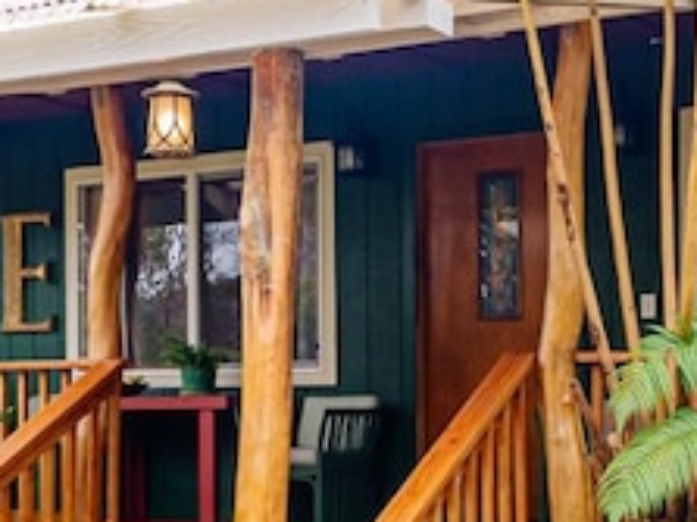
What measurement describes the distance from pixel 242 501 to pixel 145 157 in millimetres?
3807

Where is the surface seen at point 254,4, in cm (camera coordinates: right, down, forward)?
(-27, -72, 409)

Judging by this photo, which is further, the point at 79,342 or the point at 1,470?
the point at 79,342

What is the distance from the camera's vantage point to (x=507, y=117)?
6.64m

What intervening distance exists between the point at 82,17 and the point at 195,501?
3.41 metres

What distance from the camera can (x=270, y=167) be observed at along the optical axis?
4072 mm

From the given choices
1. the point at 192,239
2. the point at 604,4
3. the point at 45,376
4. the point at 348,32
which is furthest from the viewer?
the point at 192,239

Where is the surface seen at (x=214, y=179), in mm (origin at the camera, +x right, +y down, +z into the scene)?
(-704, -418, 7443)

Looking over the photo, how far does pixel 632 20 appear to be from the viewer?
5.88 m

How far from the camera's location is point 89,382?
19.1 feet

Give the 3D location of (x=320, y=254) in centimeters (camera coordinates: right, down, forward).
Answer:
(-14, -3, 702)

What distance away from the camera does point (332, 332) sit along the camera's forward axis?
6.93 metres

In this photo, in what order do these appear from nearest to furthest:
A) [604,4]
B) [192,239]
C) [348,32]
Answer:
[348,32]
[604,4]
[192,239]

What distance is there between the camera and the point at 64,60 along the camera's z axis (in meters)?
4.51

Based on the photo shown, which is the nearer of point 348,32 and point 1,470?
point 348,32

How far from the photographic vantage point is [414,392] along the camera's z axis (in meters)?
6.73

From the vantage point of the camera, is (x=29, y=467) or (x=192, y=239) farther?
(x=192, y=239)

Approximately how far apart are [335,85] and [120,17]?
105 inches

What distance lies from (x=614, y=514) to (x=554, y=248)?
1143mm

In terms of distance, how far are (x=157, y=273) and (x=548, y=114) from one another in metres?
3.57

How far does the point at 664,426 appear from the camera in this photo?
13.0ft

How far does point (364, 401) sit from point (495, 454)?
6.58 feet

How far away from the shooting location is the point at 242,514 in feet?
13.3
